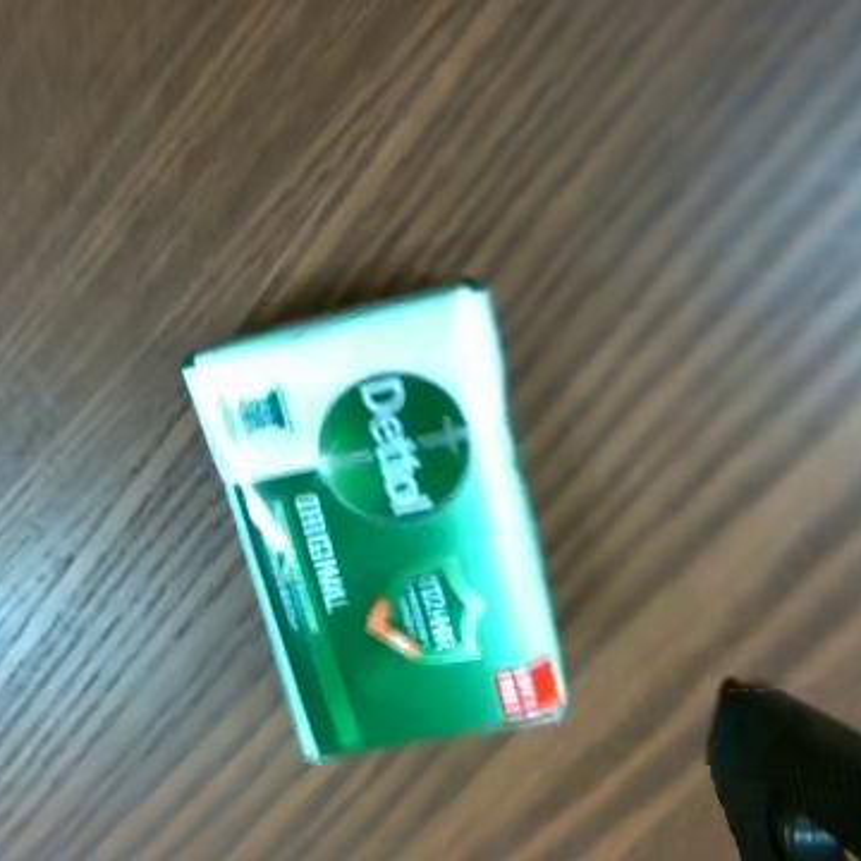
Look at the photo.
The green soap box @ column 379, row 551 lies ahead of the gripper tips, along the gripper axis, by 5.2 cm.
